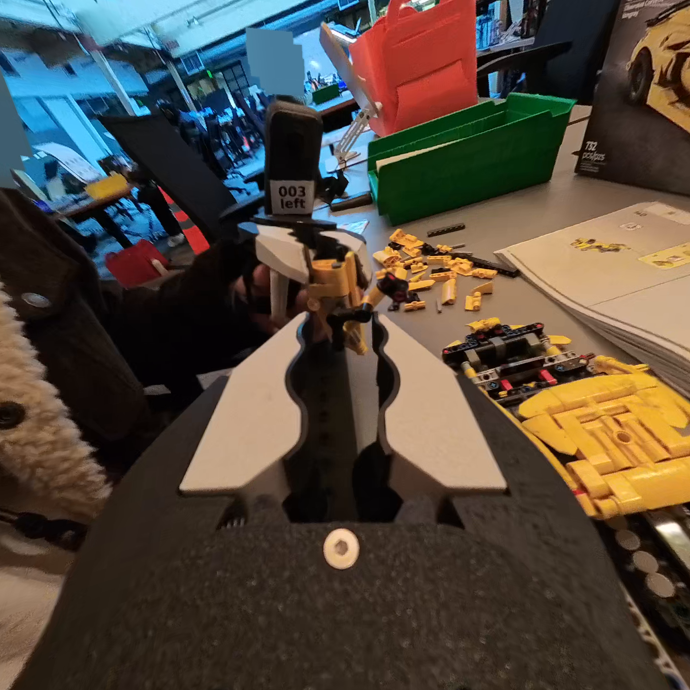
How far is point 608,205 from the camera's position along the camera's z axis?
1.266 feet

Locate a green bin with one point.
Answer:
(470, 167)

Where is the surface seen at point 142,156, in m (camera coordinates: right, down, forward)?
(-0.590, -0.548, 0.863)

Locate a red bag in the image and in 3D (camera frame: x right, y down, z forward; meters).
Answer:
(421, 64), at (0.206, -0.755, 0.795)

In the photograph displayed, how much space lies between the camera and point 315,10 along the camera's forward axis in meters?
4.940

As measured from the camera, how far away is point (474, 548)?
4.9cm

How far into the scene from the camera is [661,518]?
0.413ft

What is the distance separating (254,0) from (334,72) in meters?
2.018

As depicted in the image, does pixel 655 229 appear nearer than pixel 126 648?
No

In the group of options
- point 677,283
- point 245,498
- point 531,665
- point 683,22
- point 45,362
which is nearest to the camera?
point 531,665

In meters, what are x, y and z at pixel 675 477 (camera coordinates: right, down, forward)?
(0.135, 0.054, 0.118)

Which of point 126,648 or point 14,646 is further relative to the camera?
point 14,646

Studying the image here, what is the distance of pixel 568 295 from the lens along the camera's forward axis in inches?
11.35

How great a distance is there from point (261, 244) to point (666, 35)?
1.672 ft

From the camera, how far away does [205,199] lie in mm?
1067

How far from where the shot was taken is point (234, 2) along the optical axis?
15.215ft

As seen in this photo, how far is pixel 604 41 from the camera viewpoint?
0.830m

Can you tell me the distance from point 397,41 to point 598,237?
791mm

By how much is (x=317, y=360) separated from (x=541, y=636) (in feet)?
0.880

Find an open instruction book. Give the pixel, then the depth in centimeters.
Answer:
[621, 280], 28.1 centimeters
